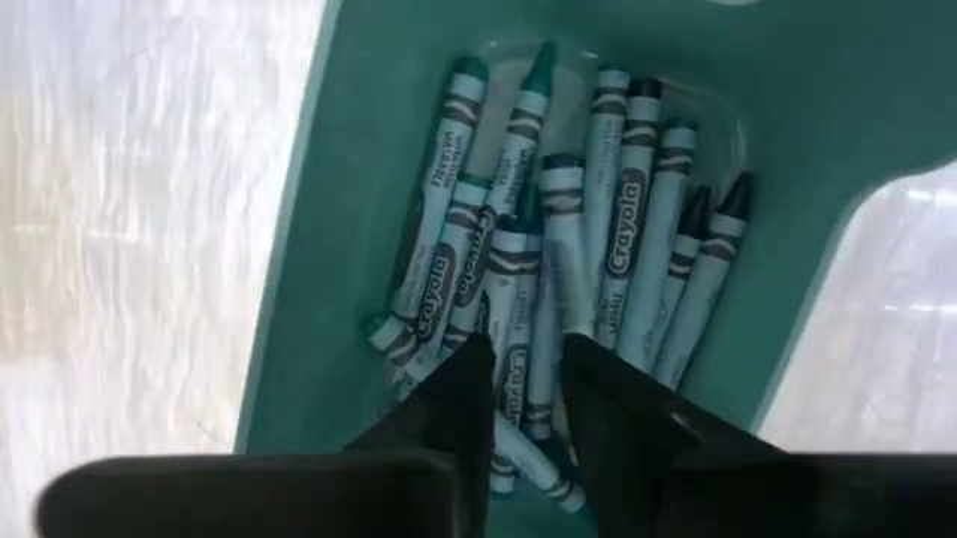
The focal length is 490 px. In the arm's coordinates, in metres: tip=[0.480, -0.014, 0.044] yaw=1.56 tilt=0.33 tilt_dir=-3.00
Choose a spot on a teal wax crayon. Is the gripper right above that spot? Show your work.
Teal wax crayon: at (728, 221)
Going straight down, the gripper lands at: (524, 342)
Gap right in the picture ≈ 0.052 m
Gap up in the picture ≈ 0.032 m
Picture right, in the arm's axes = (cos(yaw), sin(yaw)) = (cos(1.56), sin(1.56)) = (0.011, 1.000)
Picture up, in the arm's axes = (-sin(yaw), cos(yaw)) = (-1.000, 0.011)
Move = gap right × picture right + gap up × picture up = 0.052 × (0.011, 1.000) + 0.032 × (-1.000, 0.011) = (-0.031, 0.052) m
Target = tip + move = (0.480, -0.014) + (-0.031, 0.052) = (0.449, 0.038) m
Distance to move = √((-0.031)² + 0.052²) = 0.061 m
Lined up (within 0.02 m)? 0.061 ≥ 0.02, so no
